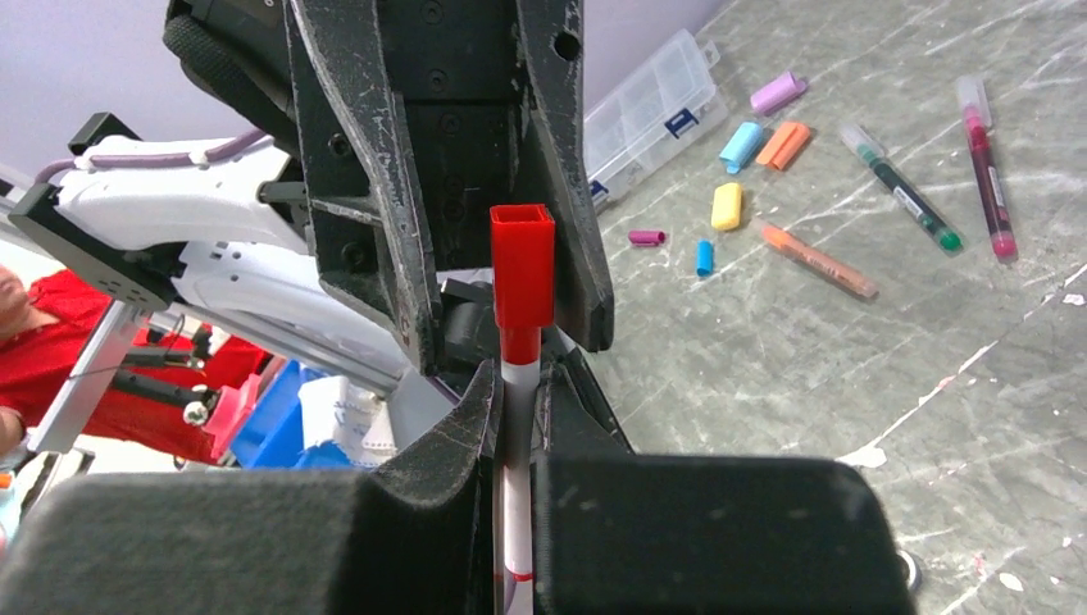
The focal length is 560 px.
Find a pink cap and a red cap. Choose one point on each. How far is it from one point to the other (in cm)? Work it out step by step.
Pink cap: at (779, 92), depth ≈ 48.9 cm
Red cap: at (522, 224), depth ≈ 10.7 cm
Difference across the image ≈ 26.9 cm
Depth difference = 48.9 - 10.7 = 38.2 cm
Total distance = √(difference across the image² + depth difference²) = √(26.9² + 38.2²) = 46.7 cm
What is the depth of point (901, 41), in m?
0.43
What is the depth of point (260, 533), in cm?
3.1
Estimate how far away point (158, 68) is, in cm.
59.5
